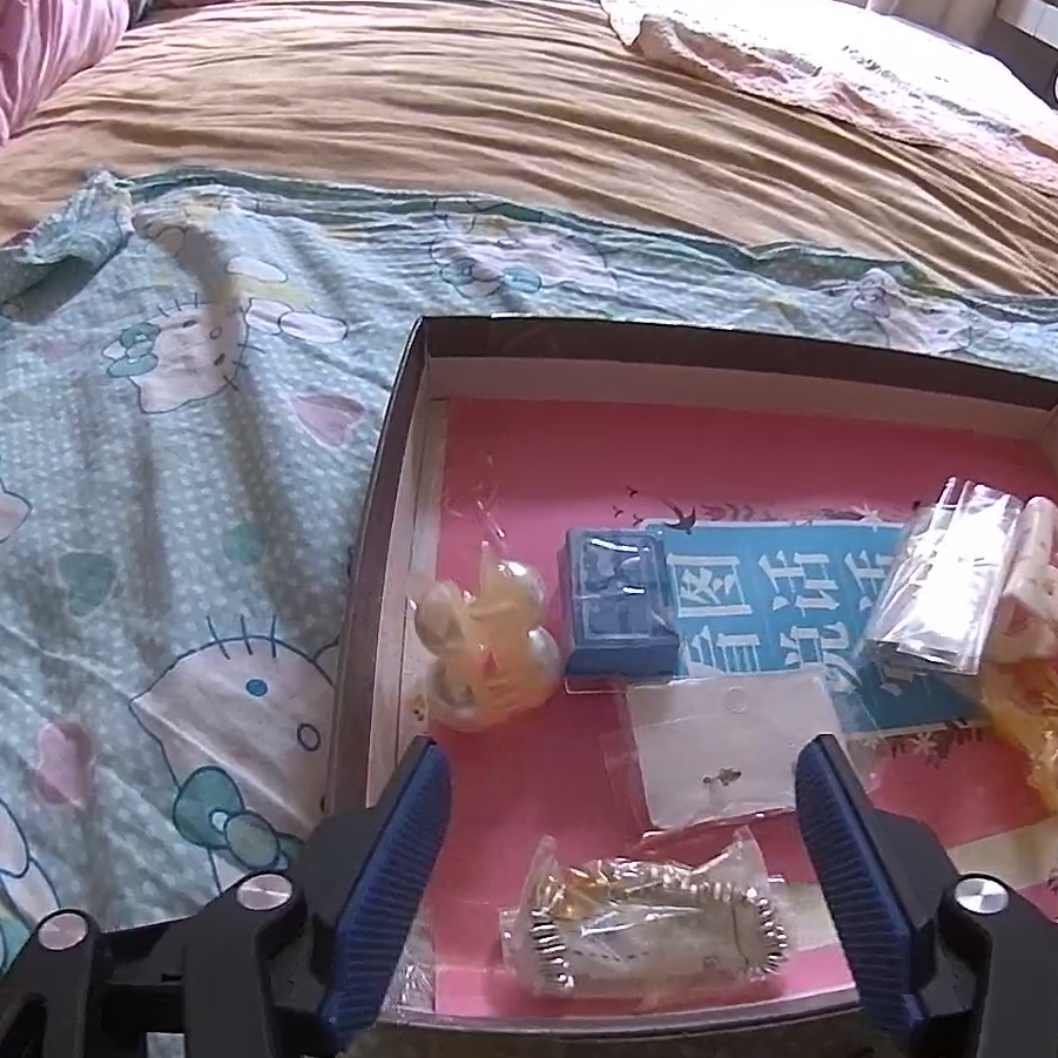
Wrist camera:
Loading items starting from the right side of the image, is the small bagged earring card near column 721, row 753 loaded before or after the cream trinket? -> before
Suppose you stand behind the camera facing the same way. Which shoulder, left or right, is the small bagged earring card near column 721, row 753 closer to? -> right
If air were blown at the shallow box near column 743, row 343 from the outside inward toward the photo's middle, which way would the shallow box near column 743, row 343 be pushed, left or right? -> left
